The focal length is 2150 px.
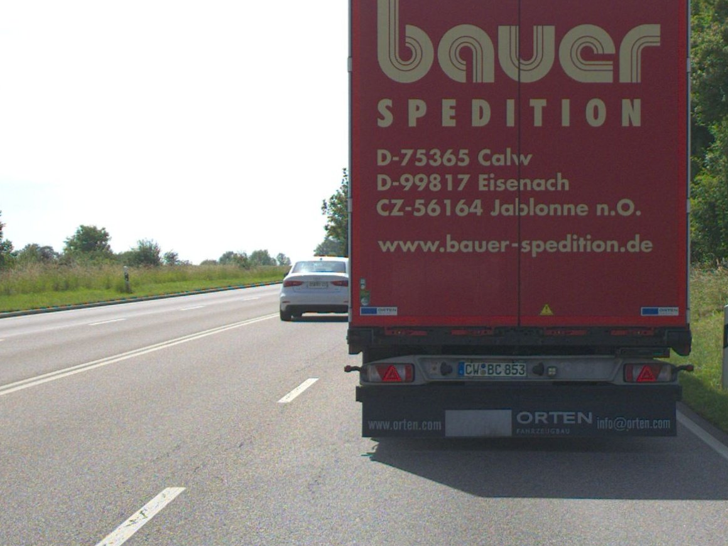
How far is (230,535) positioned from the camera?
11.5m

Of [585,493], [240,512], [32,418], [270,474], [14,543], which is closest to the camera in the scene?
[14,543]

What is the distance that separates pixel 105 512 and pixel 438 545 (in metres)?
2.26

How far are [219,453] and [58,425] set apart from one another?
128 inches

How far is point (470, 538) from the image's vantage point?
1143cm

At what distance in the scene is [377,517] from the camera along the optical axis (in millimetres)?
12212

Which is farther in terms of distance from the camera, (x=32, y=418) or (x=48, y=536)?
(x=32, y=418)

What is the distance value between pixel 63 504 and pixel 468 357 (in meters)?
5.59

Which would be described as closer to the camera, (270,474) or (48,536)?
(48,536)

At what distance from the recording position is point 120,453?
1600 cm

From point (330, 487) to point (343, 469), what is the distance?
4.28 ft

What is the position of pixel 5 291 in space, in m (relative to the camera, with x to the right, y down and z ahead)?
(-9.83, 0.51, 59.40)

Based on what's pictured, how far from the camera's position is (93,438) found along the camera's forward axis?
17.3 metres

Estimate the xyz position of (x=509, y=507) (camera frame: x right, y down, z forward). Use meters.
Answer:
(0.86, 1.38, 12.77)

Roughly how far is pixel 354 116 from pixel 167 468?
286 centimetres

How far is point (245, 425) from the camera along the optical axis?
60.6 ft

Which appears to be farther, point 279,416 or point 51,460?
point 279,416

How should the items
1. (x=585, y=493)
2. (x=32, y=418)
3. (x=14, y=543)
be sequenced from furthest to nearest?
(x=32, y=418)
(x=585, y=493)
(x=14, y=543)

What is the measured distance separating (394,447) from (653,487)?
298 centimetres

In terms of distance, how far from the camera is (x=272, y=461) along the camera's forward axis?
15.5 meters

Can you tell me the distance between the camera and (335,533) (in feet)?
38.0

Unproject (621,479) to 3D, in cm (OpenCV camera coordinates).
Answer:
(171, 136, 1427)

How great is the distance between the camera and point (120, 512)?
40.7ft
